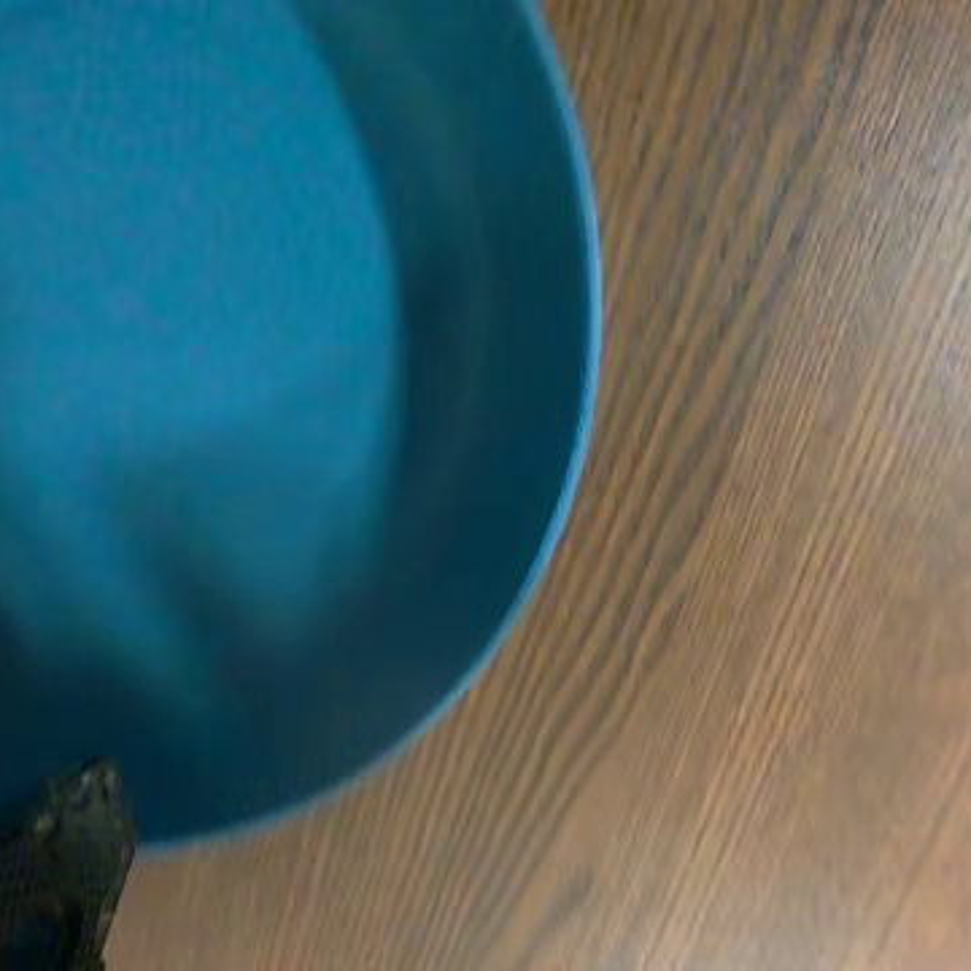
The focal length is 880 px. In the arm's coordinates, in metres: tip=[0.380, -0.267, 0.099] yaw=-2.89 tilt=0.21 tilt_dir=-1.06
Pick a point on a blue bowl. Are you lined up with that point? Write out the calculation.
Blue bowl: at (152, 314)
Spot straight below the gripper: (575, 531)
Offset right in the picture ≈ -0.092 m
Offset up in the picture ≈ 0.047 m
Picture right, in the arm's axes = (cos(yaw), sin(yaw)) = (cos(-2.89), sin(-2.89)) = (-0.969, -0.249)
Picture up, in the arm's axes = (-sin(yaw), cos(yaw)) = (0.249, -0.969)
Move = offset right × picture right + offset up × picture up = -0.092 × (-0.969, -0.249) + 0.047 × (0.249, -0.969) = (0.101, -0.023) m
New position = tip + move = (0.380, -0.267) + (0.101, -0.023) = (0.481, -0.290) m
Length of the move = √(0.101² + (-0.023)²) = 0.104 m
Lined up (within 0.02 m)? 0.104 ≥ 0.02, so no
